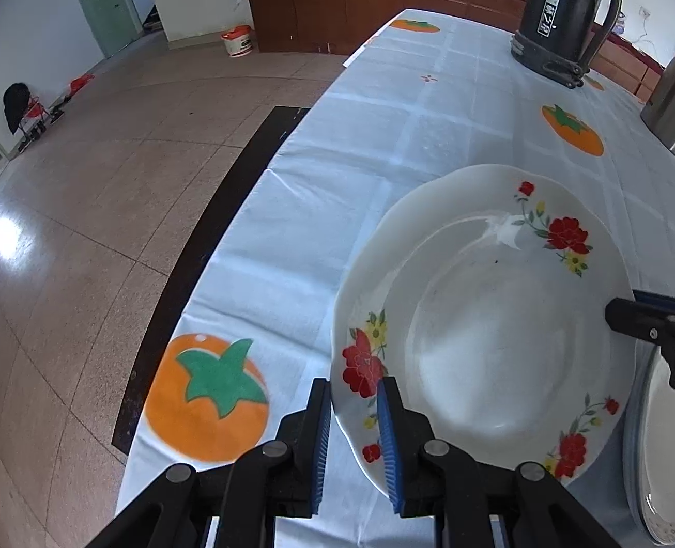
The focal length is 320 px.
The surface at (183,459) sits fifteen centimetres from the camera.
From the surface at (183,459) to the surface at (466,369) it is seventeen centimetres.
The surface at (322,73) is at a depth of one hundred ninety centimetres.
